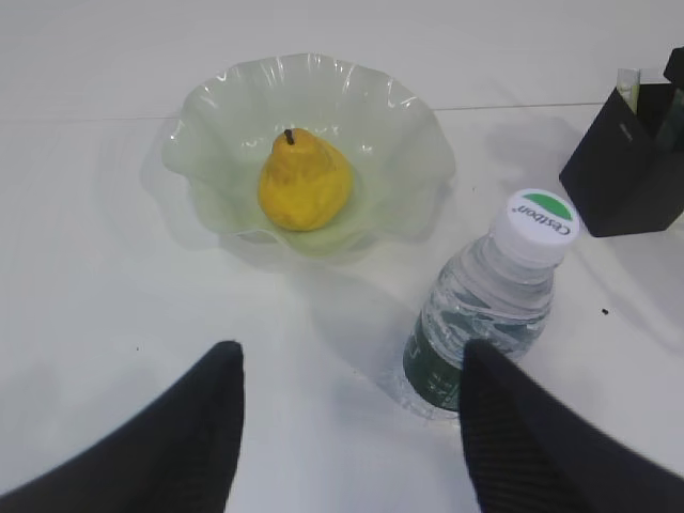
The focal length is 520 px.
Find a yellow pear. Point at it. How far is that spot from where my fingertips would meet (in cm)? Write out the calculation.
Where the fingertips would meet: at (354, 394), depth ≈ 12.0 cm
Yellow pear: at (307, 179), depth ≈ 37.0 cm
Ahead = object depth - fingertip depth = 37.0 - 12.0 = 25.0 cm
Right of the fingertips ≈ -2.7 cm
Down from the fingertips ≈ -7.8 cm
Total distance = √(ahead² + right² + down²) = √(25.0² + (-2.7)² + (-7.8)²) = 26.3 cm
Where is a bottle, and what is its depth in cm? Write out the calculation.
Position in the image: (493, 293)
Edge pixels: (437, 280), (541, 331)
Apparent size = √((541 - 437)² + (331 - 280)²) = 116 px
Real size ≈ 5.5 cm
Depth = focal length × real size / apparent size = 520 × 5.5 / 116 = 24.7 cm
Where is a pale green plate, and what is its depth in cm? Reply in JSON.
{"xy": [350, 104], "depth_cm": 46.5}
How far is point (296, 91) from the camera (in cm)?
46.1
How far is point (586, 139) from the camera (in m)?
0.444
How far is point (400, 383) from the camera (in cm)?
35.2
